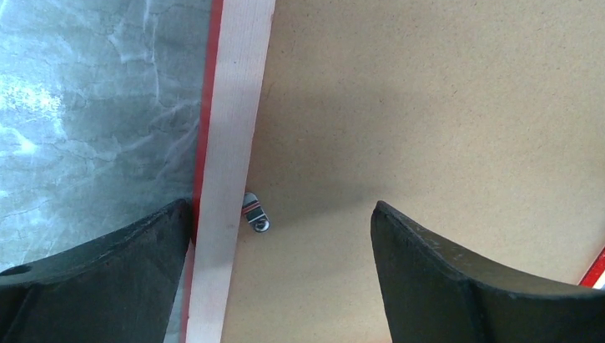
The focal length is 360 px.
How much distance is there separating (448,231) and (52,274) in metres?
0.199

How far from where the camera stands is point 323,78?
142mm

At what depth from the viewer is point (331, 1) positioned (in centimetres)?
12.8

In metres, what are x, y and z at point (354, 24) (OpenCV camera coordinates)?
(0.020, -0.056, 0.135)

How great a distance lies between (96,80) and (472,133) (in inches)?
6.62

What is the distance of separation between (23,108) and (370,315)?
21.1 cm

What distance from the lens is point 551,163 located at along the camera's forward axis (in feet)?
0.706

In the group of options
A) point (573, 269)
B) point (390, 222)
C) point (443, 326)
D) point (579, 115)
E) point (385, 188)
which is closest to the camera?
point (443, 326)

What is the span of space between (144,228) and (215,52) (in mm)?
61

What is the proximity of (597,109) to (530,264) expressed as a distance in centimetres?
12.0

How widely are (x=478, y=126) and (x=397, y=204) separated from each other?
5.6cm

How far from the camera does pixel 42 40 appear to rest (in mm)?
106

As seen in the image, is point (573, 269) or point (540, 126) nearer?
point (540, 126)

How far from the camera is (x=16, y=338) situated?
0.188 feet

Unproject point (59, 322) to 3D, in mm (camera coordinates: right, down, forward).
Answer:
(-45, 28, 66)

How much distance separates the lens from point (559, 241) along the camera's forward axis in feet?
0.864

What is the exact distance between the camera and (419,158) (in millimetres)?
179

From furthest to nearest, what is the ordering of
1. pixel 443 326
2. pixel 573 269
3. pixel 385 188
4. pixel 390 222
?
1. pixel 573 269
2. pixel 385 188
3. pixel 390 222
4. pixel 443 326

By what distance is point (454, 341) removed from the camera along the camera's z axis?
0.072 m

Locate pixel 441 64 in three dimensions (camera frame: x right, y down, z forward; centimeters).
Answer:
(6.1, -4.7, 15.7)

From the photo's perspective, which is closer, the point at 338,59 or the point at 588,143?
the point at 338,59

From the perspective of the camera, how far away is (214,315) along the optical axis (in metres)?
0.177

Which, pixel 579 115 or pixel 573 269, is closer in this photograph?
pixel 579 115
